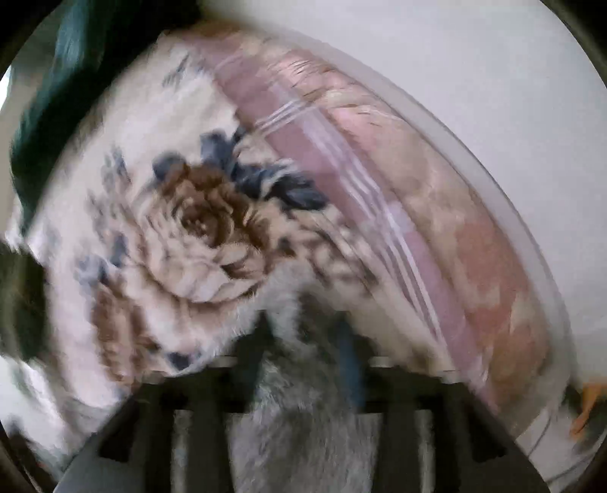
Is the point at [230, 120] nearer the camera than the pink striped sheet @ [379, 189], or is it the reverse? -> pink striped sheet @ [379, 189]
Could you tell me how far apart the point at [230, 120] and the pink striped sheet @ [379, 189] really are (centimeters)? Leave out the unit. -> 12.9
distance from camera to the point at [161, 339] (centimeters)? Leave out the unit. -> 14.7
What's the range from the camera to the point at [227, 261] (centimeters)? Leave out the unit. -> 14.1
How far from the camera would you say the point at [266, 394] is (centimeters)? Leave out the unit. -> 11.1
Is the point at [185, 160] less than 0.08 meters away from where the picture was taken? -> no
